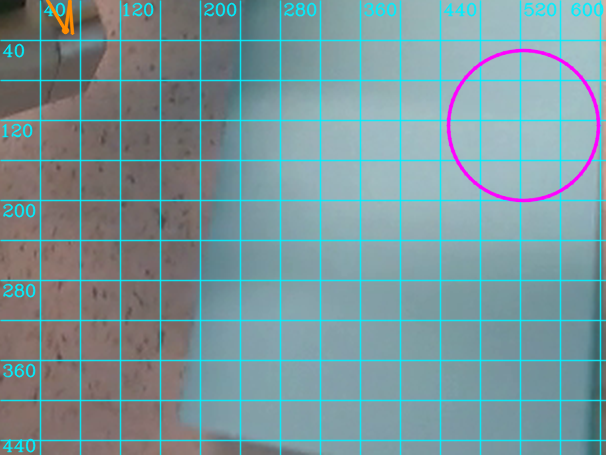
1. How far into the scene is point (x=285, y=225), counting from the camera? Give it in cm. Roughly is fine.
~19 centimeters
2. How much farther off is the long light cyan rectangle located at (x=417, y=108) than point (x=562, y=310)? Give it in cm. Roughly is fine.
~3 centimeters
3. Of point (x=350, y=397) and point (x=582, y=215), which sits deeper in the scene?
point (x=350, y=397)
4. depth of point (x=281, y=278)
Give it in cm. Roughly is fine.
~19 centimeters
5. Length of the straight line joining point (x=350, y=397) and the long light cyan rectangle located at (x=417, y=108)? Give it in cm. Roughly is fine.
~6 centimeters
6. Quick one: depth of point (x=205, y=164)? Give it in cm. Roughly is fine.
~22 centimeters
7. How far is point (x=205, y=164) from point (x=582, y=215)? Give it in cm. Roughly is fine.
~11 centimeters
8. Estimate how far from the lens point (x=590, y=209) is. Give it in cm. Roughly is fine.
~14 centimeters
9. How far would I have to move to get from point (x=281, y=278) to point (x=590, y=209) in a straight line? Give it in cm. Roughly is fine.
~8 centimeters
